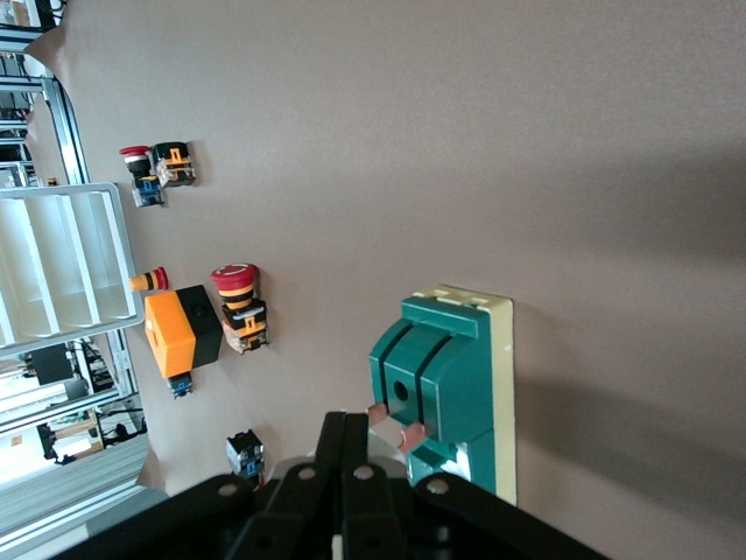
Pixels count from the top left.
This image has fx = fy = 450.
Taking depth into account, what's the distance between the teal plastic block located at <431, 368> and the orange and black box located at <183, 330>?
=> 40.6 centimeters.
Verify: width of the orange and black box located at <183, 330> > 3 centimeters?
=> Yep.
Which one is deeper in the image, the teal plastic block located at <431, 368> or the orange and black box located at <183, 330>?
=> The orange and black box.
